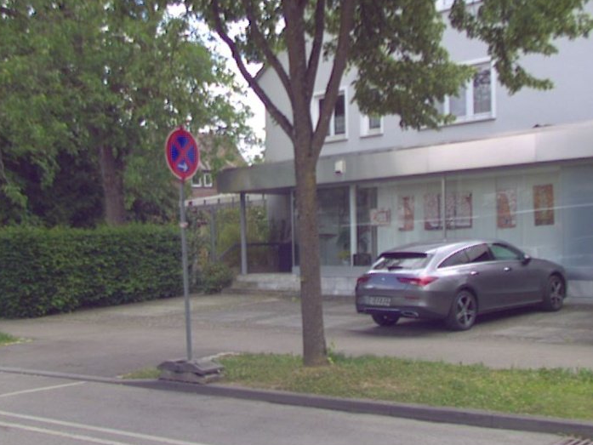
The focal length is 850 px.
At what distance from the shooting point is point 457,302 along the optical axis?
13.9m

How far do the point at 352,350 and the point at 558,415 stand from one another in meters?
5.13

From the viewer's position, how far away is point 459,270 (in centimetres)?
1420

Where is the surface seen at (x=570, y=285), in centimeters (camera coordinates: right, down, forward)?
(520, 119, 1681)

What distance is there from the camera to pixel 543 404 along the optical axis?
25.6 feet

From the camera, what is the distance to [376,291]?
46.3ft

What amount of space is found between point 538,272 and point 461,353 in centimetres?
443

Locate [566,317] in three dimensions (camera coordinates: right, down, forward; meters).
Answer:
(4.52, 1.58, 14.86)

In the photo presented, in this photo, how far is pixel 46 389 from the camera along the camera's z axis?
10.0 meters

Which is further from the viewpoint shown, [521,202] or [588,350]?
[521,202]

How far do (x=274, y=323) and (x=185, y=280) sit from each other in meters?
8.44

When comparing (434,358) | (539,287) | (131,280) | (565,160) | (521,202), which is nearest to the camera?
(434,358)

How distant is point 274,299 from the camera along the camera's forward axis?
830 inches

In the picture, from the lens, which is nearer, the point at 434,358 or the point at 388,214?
the point at 434,358

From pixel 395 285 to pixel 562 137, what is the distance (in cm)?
528

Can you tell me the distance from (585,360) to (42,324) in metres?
12.3

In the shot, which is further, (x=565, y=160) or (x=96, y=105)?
(x=96, y=105)

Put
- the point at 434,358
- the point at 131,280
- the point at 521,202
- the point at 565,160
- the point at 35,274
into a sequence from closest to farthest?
1. the point at 434,358
2. the point at 565,160
3. the point at 521,202
4. the point at 35,274
5. the point at 131,280

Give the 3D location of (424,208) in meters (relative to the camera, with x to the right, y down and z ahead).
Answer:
(2.91, -0.29, 20.09)

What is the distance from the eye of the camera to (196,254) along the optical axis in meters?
25.0

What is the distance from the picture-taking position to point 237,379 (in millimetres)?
9886

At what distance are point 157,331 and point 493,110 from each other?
9828mm

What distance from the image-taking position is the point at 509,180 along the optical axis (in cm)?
1860
